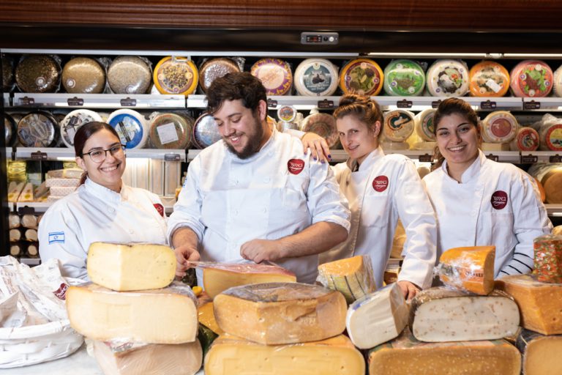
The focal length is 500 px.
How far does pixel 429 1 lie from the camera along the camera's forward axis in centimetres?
341

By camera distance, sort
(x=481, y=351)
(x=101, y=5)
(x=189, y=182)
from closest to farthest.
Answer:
(x=481, y=351), (x=189, y=182), (x=101, y=5)

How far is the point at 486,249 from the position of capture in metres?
1.18

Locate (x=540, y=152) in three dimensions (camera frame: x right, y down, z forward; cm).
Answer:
(192, -26, 373)

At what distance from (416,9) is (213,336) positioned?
2943 millimetres

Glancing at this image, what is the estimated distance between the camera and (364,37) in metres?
3.51

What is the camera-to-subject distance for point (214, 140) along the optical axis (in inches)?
141

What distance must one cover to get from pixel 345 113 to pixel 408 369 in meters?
1.41

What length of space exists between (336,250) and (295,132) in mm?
560

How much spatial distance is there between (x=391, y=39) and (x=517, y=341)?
9.11 ft

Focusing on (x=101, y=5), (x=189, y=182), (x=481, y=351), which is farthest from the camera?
(x=101, y=5)

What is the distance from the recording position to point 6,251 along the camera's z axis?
360 centimetres

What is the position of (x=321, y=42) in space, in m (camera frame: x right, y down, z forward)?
(0.28, -1.00, 3.48)

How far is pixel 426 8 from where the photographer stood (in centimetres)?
344

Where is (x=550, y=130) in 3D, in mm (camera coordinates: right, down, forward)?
(2013, -429, 3764)

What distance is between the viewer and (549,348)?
111 centimetres

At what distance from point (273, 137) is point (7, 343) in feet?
3.86

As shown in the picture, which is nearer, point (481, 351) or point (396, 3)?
point (481, 351)

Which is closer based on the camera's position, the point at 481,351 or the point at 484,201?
the point at 481,351

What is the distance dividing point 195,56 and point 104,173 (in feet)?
6.15

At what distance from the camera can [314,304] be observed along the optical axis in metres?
1.09

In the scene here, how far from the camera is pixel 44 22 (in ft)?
11.0

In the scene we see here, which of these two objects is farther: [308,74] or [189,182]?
[308,74]
